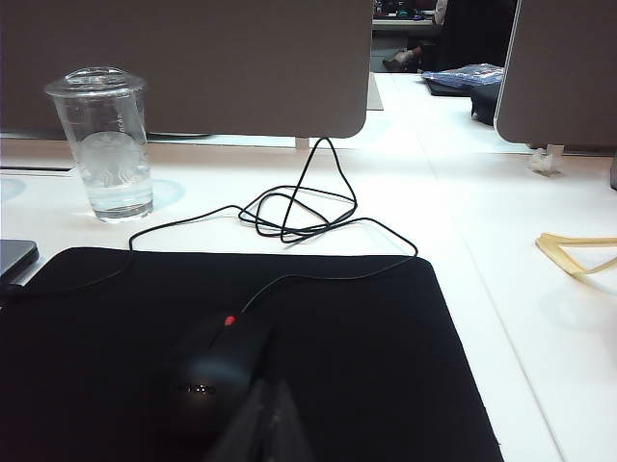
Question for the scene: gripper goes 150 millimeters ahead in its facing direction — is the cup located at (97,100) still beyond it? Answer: Yes.
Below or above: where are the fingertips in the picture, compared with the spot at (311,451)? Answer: The fingertips appear above the spot at (311,451) in the picture.
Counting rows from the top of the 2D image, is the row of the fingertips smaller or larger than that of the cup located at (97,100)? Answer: The row number is larger for the fingertips.
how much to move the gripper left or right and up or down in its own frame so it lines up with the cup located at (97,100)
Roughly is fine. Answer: Move 20 centimeters left and 3 centimeters down.
